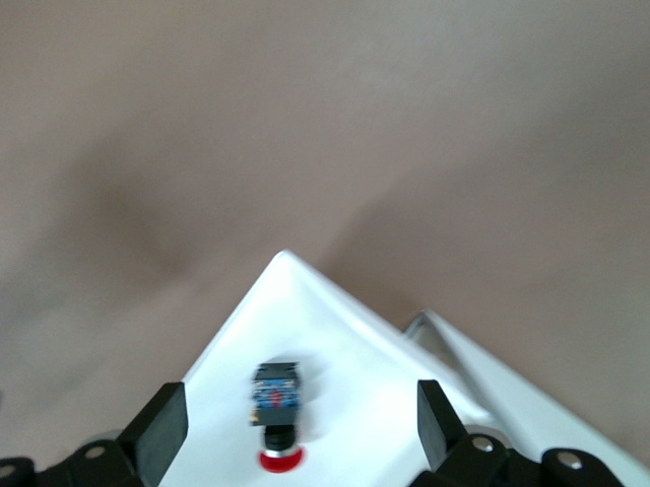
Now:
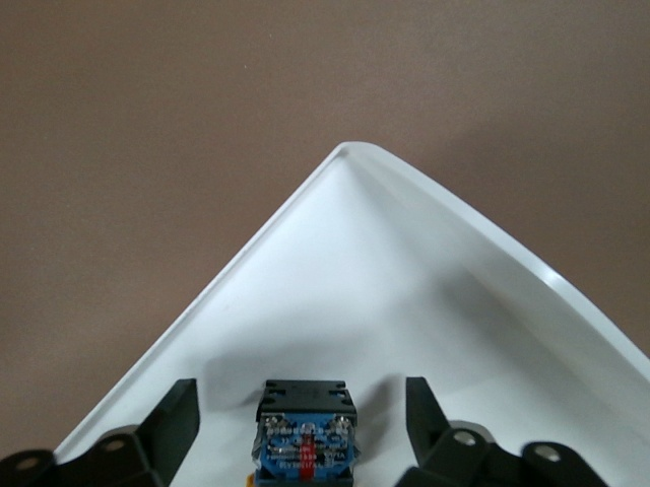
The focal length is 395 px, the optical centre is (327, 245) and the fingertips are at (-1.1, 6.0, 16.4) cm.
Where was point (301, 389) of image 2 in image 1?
[273, 368]
